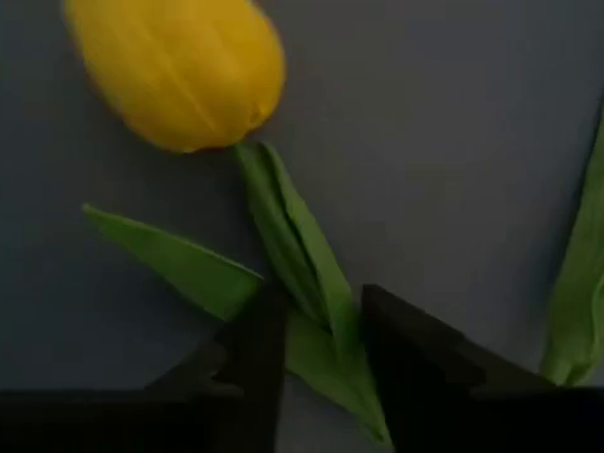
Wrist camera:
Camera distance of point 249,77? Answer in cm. 7.7
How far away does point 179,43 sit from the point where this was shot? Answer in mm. 71
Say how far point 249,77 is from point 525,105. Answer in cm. 8.6
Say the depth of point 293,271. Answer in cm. 9.8
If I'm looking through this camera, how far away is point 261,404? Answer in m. 0.063
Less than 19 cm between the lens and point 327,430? yes
